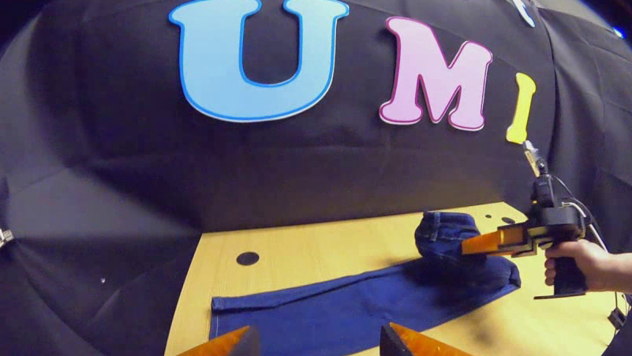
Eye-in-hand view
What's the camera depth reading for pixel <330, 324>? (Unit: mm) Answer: About 335 millimeters
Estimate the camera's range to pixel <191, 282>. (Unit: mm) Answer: About 424 millimeters
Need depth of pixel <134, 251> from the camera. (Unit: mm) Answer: About 452 millimeters
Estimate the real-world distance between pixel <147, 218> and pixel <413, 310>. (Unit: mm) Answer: About 605 millimeters
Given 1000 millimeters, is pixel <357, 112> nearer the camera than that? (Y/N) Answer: Y
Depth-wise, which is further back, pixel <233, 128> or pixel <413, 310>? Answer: Pixel <233, 128>
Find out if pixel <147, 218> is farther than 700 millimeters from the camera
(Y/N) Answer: N
